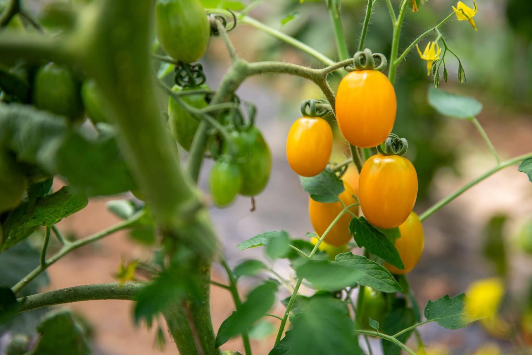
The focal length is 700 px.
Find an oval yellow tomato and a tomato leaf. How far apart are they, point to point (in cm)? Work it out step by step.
Oval yellow tomato: at (365, 107), depth ≈ 35.5 cm
Tomato leaf: at (369, 272), depth ≈ 36.5 cm
Difference in the image plane ≈ 8.5 cm
Depth difference = 36.5 - 35.5 = 1.0 cm
Straight-line distance = √(difference in the image plane² + depth difference²) = √(8.5² + 1.0²) = 8.6 cm
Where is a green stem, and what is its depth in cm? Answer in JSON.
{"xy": [73, 247], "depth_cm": 43.8}
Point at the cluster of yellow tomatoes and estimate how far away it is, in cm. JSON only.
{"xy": [375, 174], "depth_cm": 37.3}
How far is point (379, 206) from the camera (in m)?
0.37
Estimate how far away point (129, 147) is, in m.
0.28
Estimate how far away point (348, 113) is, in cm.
36.1
